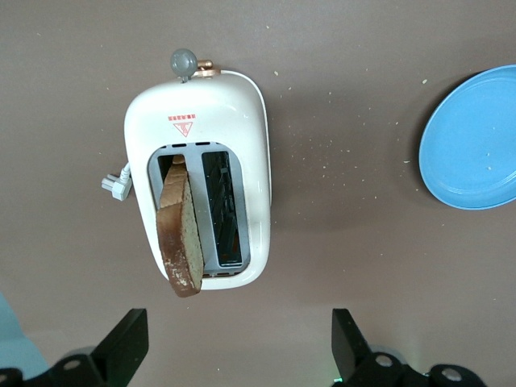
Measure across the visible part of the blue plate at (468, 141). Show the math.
True size ≈ 18.4 cm
Edges: (467, 81), (467, 209)
Size in the image = 209 − 81 = 128 px
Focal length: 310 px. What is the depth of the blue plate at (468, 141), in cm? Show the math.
Depth = focal length × true size ÷ size in the image = 310 × 18.4 ÷ 128 = 44.6 cm
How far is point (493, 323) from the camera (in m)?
0.584
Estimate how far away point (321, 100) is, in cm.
42.1
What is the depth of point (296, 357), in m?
0.625
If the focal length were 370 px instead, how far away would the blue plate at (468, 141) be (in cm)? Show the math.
Depth = focal length × true size ÷ size in the image = 370 × 18.4 ÷ 128 = 53.2 cm
